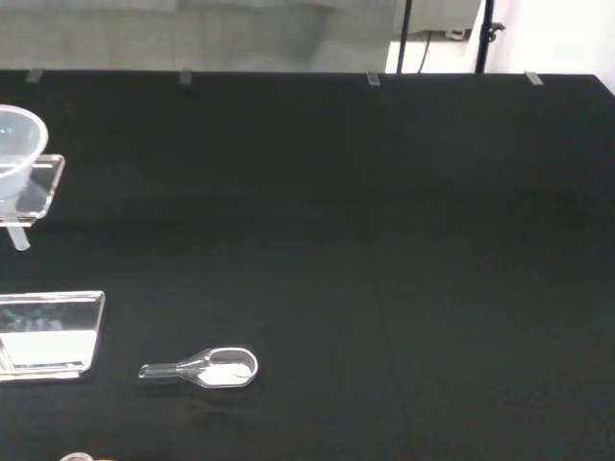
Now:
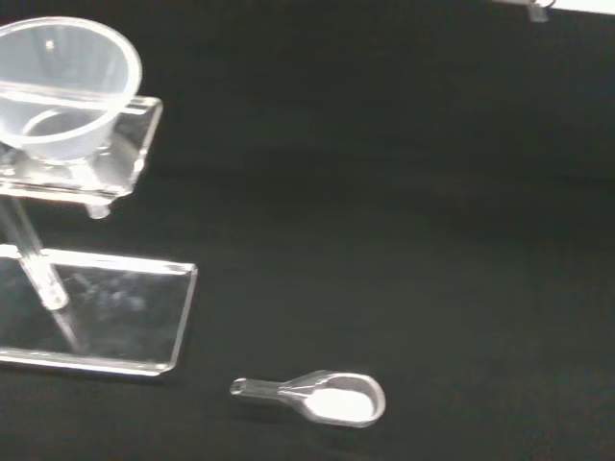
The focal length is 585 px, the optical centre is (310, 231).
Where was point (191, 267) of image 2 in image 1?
[100, 294]
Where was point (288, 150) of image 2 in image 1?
[175, 199]
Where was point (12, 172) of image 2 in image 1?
out of view
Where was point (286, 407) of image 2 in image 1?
[183, 382]
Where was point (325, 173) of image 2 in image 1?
[206, 213]
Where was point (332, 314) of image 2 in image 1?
[217, 313]
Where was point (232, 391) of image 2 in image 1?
[139, 376]
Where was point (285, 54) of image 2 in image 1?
[168, 128]
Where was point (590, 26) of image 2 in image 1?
[408, 88]
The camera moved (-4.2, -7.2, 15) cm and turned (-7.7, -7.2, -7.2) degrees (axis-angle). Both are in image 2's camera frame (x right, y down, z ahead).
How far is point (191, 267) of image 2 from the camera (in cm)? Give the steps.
Match in image 1: (100, 294)
Lens distortion: small
Without the rotation = (100, 294) rotated by (7.7, 7.2, 7.2) degrees = (179, 193)
Parallax in y = 193 - 267 = -74 px
Pixels from centre = 193 - 231 = -38 px
Depth = (focal length * move down - pixels from centre * move ahead) / parallax = (585 * (-7.2) - (-38) * 15) / (-74) = (-4212 - (-570)) / (-74) = -3642 / (-74) = 49.2 cm
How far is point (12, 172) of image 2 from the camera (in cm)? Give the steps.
Match in image 1: out of view, so can't triangulate
Estimated depth ≈ 30.7 cm
